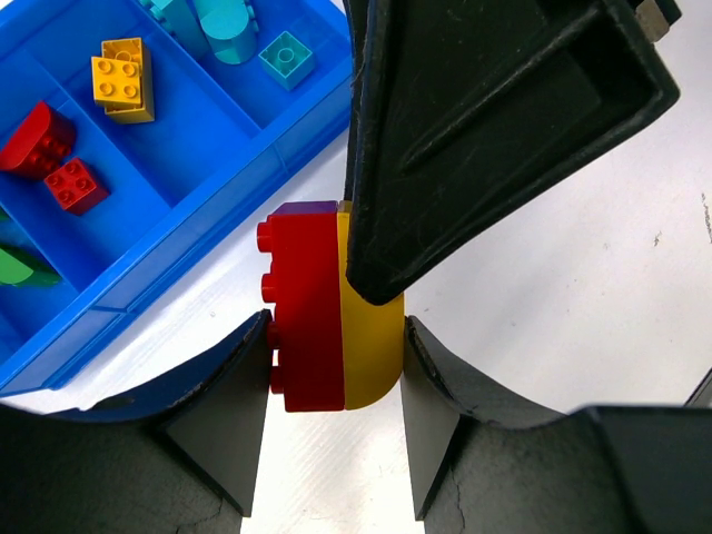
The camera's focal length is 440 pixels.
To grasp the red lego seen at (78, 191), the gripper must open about 3.2 cm.
